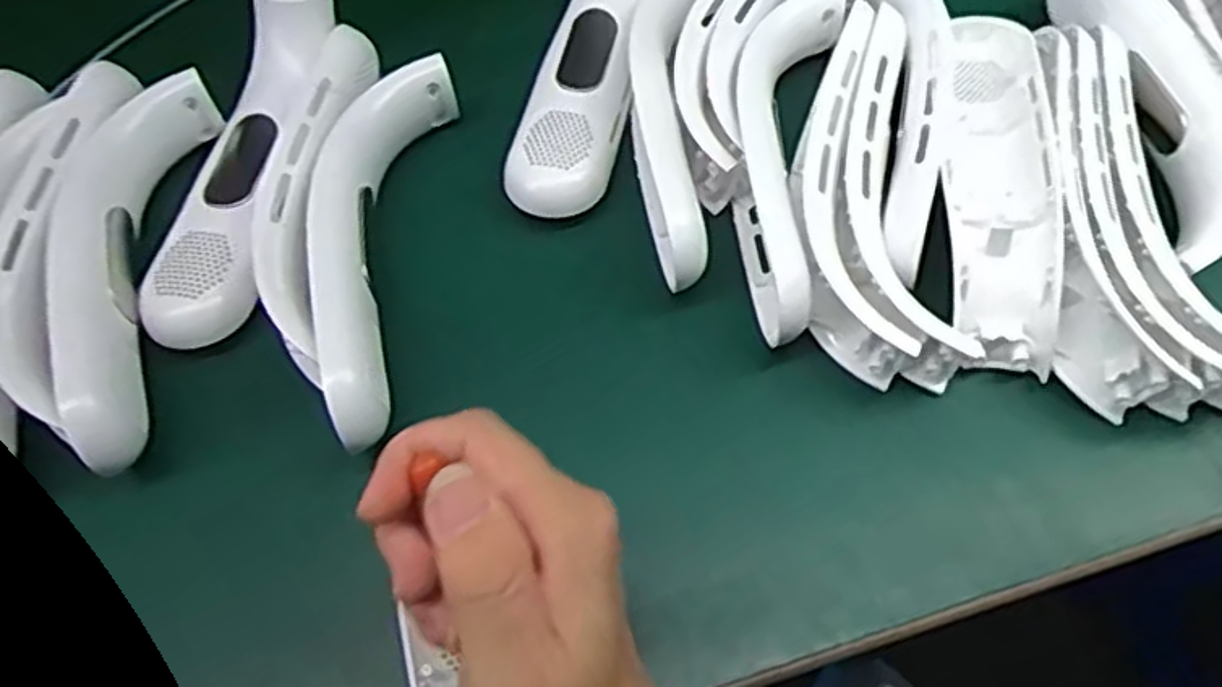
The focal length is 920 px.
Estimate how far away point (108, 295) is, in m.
0.398
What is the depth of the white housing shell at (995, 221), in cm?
43.0
